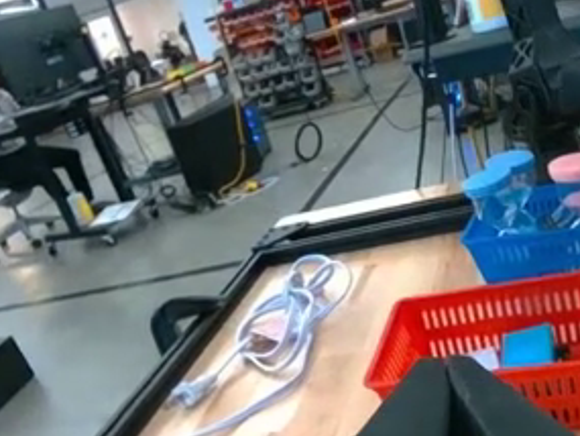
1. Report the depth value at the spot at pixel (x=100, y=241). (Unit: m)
4.577
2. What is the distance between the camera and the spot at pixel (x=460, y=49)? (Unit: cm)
104.0
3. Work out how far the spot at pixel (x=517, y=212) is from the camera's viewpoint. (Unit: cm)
52.8
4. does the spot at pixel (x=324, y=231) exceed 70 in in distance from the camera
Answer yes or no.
No.
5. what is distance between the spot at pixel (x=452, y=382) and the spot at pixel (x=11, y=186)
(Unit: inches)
175.9
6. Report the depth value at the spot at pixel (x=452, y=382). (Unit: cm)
8.9
